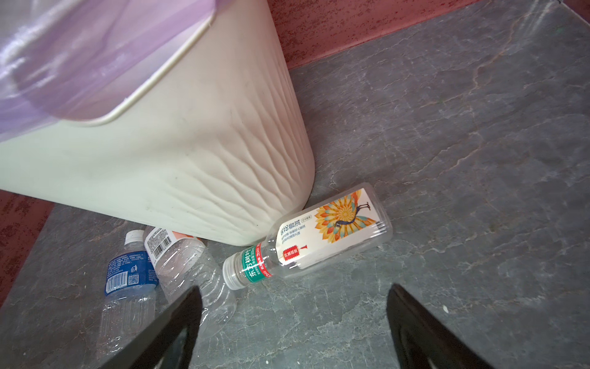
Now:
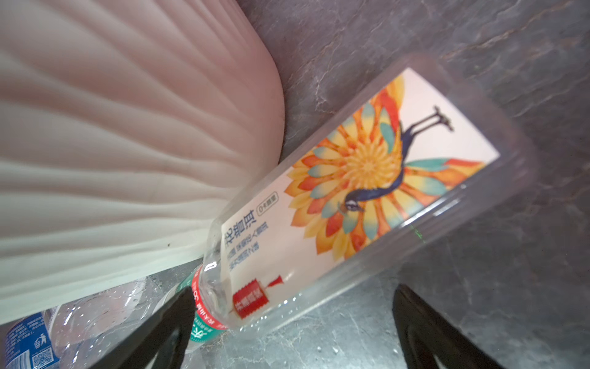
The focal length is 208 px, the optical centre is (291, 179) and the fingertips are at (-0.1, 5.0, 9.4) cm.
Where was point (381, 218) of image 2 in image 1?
[345, 231]
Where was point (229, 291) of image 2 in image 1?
[281, 249]
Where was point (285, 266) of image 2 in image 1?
[309, 242]
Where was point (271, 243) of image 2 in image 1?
[305, 233]
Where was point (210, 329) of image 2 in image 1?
[259, 272]
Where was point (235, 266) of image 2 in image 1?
[287, 240]
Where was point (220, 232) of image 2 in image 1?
[280, 226]
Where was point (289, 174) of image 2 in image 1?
[317, 210]
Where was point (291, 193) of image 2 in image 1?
[317, 216]
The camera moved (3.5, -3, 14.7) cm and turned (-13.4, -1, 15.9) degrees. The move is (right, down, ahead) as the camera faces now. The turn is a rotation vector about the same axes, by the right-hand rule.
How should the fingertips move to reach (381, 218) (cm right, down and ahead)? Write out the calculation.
Match in image 1: (345, 231)
Lens distortion: small, but non-square pixels can throw off triangulation
Estimated depth ≈ 6.9 cm
Right of the camera = (x - centre x) * depth / focal length = (381 - 291) * 6.9 / 208 = 3.0 cm
Down from the camera = (y - centre y) * depth / focal length = (218 - 179) * 6.9 / 208 = 1.3 cm
Offset = (right, down, depth) - fingertips = (3.0, 1.3, 6.9) - (-0.1, 5.0, 9.4) = (3.1, -3.7, -2.5) cm
If I closed now, would that point be between the fingertips? no
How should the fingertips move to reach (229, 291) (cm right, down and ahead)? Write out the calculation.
Match in image 1: (281, 249)
Lens distortion: small
With the camera's turn undone = (281, 249) rotated by (13.4, 1, -15.9) degrees = (297, 198)
Disparity in y = 198 - 291 = -93 px
Pixels from centre = 198 - 179 = 19 px
Depth = (focal length * move down - pixels from centre * move ahead) / disparity = (208 * (-3) - 19 * 14.7) / (-93) = (-624 - 279.3) / (-93) = -903.3 / (-93) = 9.7 cm
Right of the camera ≈ -2.9 cm
Down from the camera ≈ 4.9 cm
Offset = (right, down, depth) - fingertips = (-2.9, 4.9, 9.7) - (-0.1, 5.0, 9.4) = (-2.8, -0.1, 0.3) cm
If I closed now, would that point be between the fingertips? maybe
